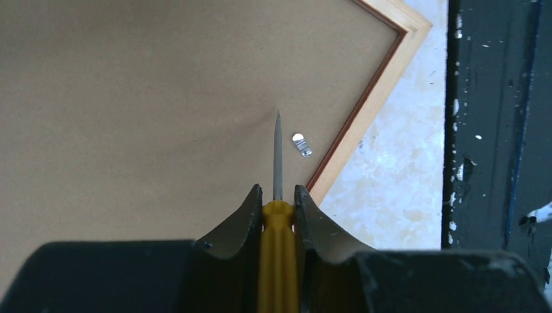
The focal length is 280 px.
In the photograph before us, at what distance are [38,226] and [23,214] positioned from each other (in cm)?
1.5

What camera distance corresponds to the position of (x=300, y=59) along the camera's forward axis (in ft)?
0.681

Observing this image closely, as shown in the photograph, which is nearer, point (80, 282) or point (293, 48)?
point (80, 282)

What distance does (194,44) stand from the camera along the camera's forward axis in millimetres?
196

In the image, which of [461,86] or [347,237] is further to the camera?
[461,86]

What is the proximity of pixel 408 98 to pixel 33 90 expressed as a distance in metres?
0.285

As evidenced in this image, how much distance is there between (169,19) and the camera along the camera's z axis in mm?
189

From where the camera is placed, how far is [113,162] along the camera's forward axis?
0.220 m

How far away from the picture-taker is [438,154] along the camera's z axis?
257 millimetres

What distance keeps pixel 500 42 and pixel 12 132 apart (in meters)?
0.382

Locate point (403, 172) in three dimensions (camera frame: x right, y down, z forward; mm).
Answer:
(114, 15, 260)

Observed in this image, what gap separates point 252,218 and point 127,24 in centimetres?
17.0

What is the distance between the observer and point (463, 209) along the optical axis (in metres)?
0.280

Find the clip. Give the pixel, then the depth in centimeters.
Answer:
(301, 144), 23.1 centimeters

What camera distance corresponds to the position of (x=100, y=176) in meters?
0.223

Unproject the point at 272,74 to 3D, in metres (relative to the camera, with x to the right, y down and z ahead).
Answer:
(-0.006, -0.061, 0.209)

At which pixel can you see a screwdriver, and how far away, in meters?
[278,156], 0.176 meters

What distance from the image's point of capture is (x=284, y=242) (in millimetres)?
100

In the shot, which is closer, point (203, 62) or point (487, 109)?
point (203, 62)
